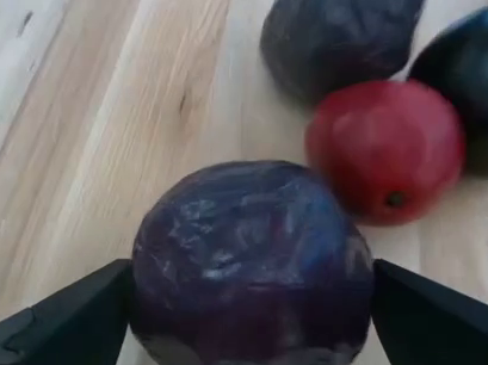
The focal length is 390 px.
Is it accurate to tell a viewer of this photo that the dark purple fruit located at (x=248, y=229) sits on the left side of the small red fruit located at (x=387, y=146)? yes
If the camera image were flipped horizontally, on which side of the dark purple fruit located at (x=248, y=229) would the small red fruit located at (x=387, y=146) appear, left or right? left
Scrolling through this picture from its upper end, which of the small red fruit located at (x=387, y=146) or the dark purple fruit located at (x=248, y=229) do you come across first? the small red fruit
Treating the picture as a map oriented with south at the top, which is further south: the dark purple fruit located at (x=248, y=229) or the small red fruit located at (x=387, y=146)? the small red fruit
